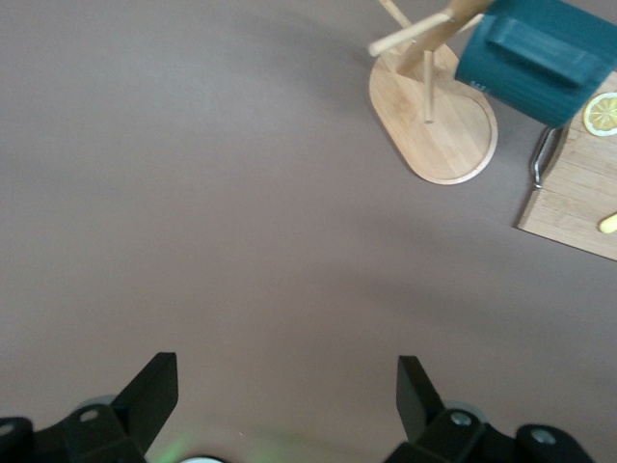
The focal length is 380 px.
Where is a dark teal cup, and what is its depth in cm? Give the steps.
Position in the image: (541, 55)
Edge pixels: (480, 24), (599, 84)
Size in the image = sqrt((599 - 480)^2 + (84 - 24)^2) = 133 px
Actual size: about 9.3 cm
Distance from the camera = focal length * actual size / size in the image = 380 * 9.3 / 133 = 26.6 cm
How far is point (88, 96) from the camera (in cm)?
53.7
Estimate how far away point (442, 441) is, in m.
0.10
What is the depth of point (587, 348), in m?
0.61
